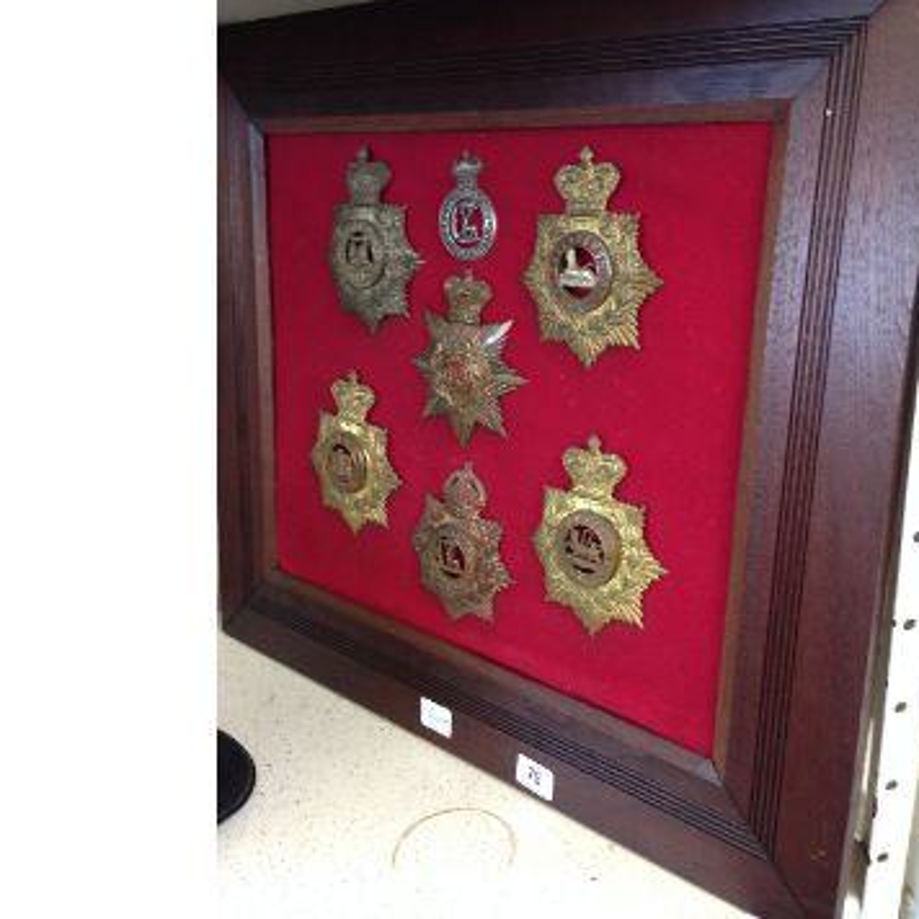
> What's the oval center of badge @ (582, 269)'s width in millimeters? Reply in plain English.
To grasp the oval center of badge @ (582, 269), the gripper must open about 47 mm.
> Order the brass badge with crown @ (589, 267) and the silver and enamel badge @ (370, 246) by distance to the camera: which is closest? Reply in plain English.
The nearer to the camera, of the brass badge with crown @ (589, 267) and the silver and enamel badge @ (370, 246), is the brass badge with crown.
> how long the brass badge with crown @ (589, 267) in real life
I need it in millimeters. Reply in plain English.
Physically, the brass badge with crown @ (589, 267) is about 124 mm in length.
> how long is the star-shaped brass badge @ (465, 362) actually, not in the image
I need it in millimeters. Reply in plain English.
Based on the photo, the length of the star-shaped brass badge @ (465, 362) is estimated at 104 mm.
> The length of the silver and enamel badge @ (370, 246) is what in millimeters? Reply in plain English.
The real-world length of the silver and enamel badge @ (370, 246) comes to approximately 121 mm.
